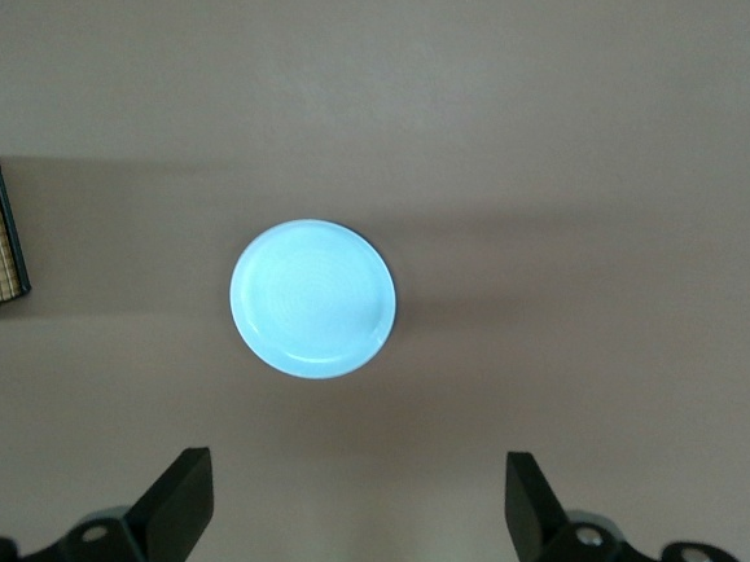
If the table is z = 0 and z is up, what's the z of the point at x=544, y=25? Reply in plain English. Measured up from the table, the point at x=544, y=25 is at 0 millimetres.
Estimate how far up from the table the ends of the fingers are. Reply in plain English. To bring its tips level with the table, the hand must descend 409 millimetres.
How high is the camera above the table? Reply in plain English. The lens's height over the table is 552 millimetres.
